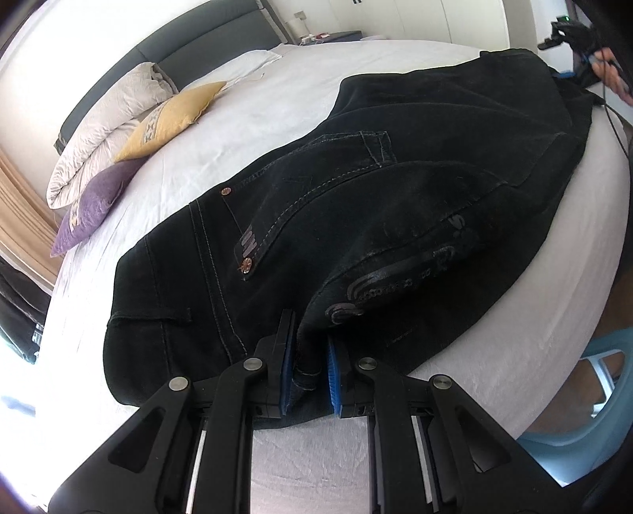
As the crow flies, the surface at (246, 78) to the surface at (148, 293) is 1.312 m.
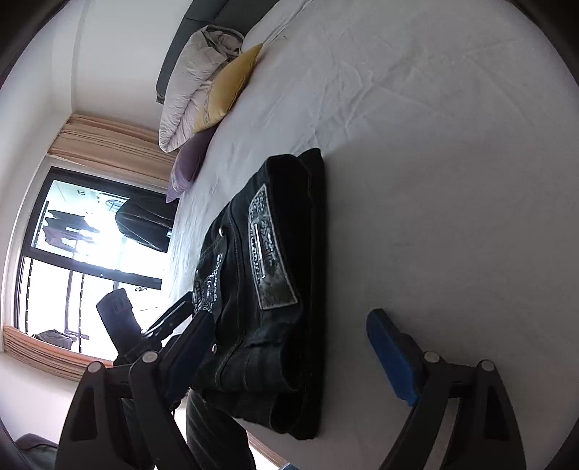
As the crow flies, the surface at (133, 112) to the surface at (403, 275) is 3.033 m.
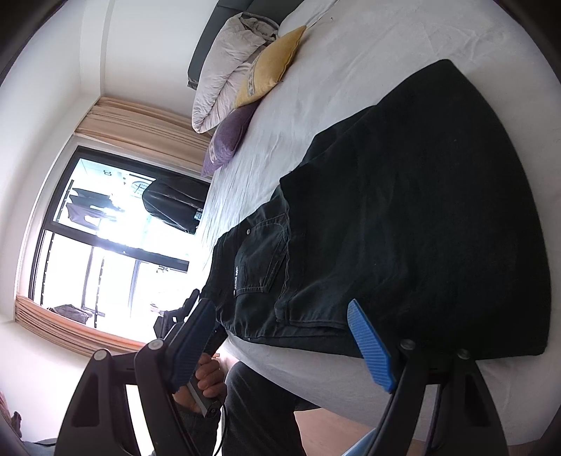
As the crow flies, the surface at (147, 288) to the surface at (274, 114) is 3.089 m.
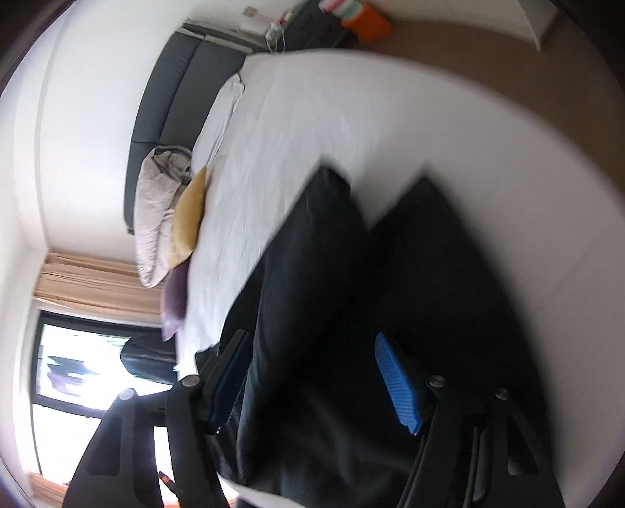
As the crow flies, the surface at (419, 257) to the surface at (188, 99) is 1.675 m.
